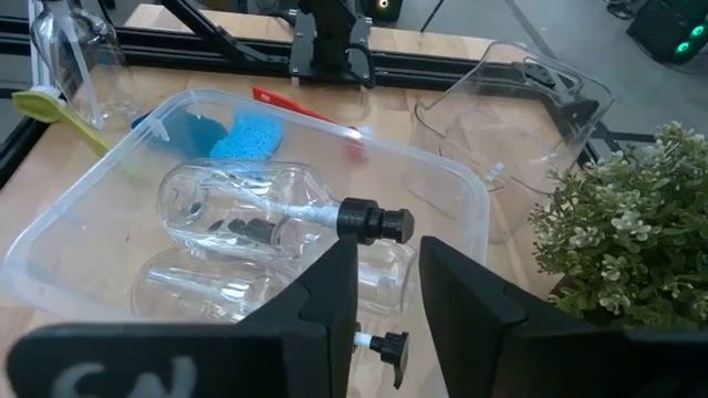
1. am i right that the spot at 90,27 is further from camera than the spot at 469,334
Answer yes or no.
yes
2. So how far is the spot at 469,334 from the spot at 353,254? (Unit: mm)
33 mm
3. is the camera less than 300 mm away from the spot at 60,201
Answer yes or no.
yes
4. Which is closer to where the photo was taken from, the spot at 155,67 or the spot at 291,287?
the spot at 291,287
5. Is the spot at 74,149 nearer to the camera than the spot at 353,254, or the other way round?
the spot at 353,254
